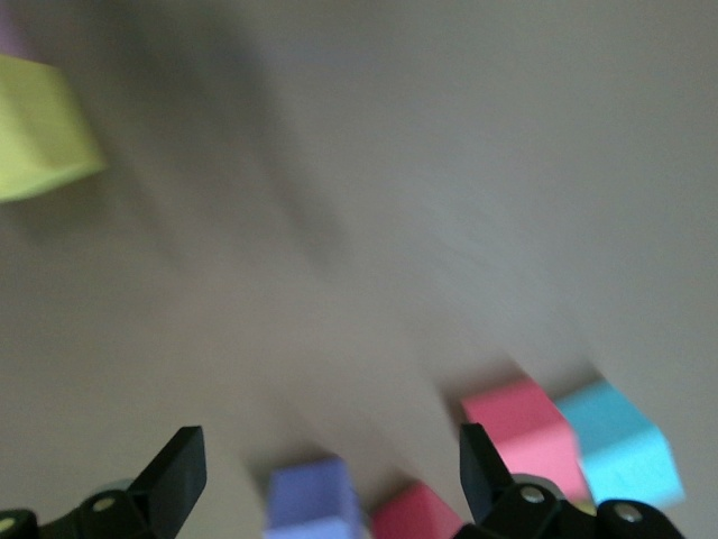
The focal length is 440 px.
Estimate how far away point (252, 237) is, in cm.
29.9
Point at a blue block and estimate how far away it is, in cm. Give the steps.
Pixel: (626, 459)
Edges: (581, 464), (661, 433)
Apparent span = √((661 - 581)² + (464 - 433)²) = 86 px
Actual span ≈ 5.9 cm
Distance from the camera = focal length × actual span / apparent span = 440 × 5.9 / 86 = 30.2 cm
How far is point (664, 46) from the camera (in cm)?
27.5
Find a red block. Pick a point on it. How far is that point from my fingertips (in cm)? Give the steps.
Where the fingertips would meet: pixel (333, 429), depth ≈ 16.4 cm
Red block: pixel (417, 515), depth ≈ 34.1 cm
Forward = object depth - fingertip depth = 34.1 - 16.4 = 17.7 cm
Right of the fingertips ≈ 5.5 cm
Down from the fingertips ≈ 13.4 cm
Total distance = √(forward² + right² + down²) = √(17.7² + 5.5² + 13.4²) = 22.9 cm
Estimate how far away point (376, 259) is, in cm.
30.8
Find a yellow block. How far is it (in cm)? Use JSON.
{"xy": [48, 148], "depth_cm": 23.6}
